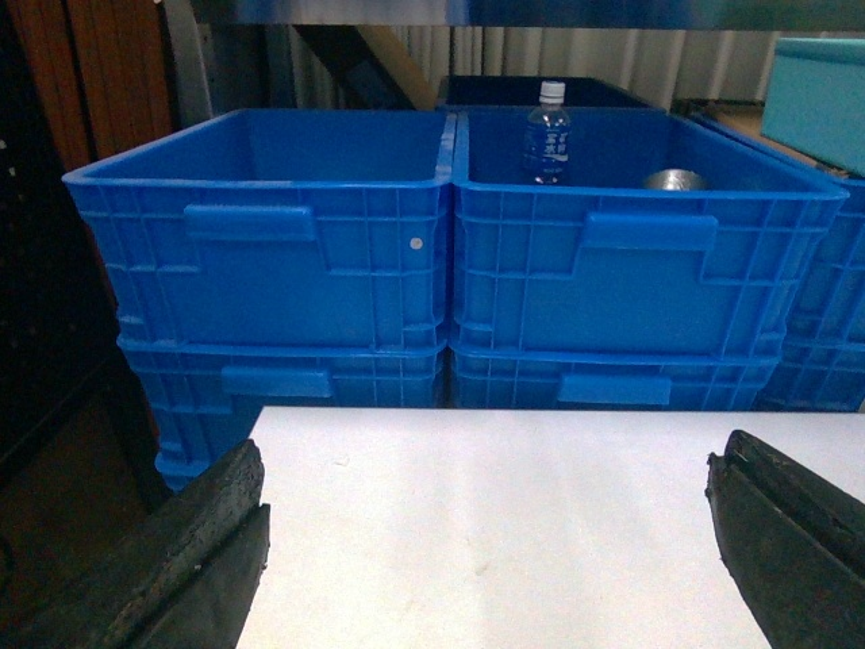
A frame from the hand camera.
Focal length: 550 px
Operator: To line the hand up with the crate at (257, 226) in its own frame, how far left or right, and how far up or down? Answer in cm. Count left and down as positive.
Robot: (15.3, 7.4)
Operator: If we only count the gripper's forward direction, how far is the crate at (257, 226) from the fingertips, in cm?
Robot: 33.7
